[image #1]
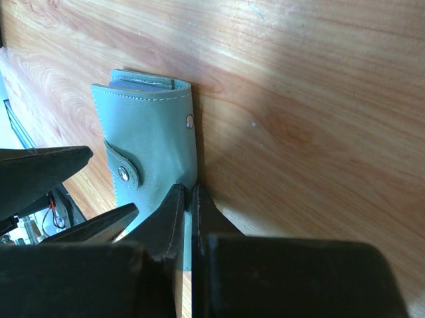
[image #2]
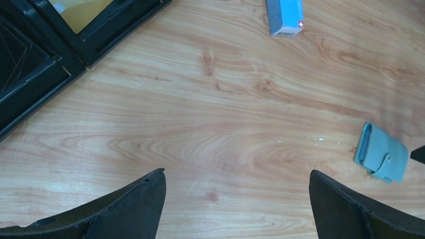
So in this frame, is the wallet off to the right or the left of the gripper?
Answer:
right
